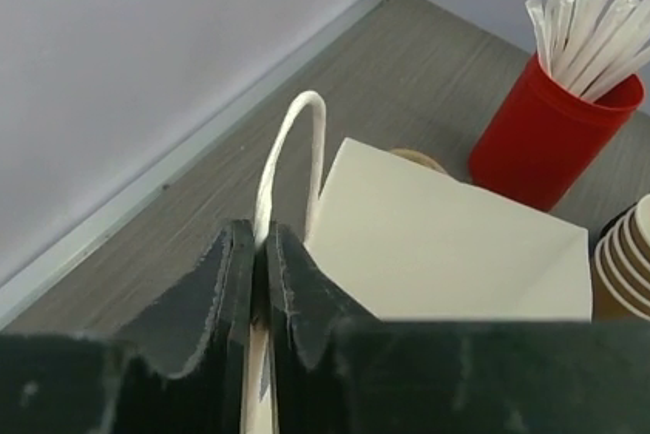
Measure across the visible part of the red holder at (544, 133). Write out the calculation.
Actual span ~ 10.0 cm
Opposite edges: (507, 98), (596, 155)
Span in the image = sqrt((596 - 507)**2 + (155 - 98)**2) = 106 px
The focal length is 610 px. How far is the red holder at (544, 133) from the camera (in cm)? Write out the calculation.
Depth = focal length * actual span / span in the image = 610 * 10.0 / 106 = 57.5 cm
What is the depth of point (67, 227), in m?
0.53
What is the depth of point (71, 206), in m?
0.53
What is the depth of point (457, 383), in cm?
3.2
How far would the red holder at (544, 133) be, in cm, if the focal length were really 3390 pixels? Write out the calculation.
Depth = focal length * actual span / span in the image = 3390 * 10.0 / 106 = 319.8 cm
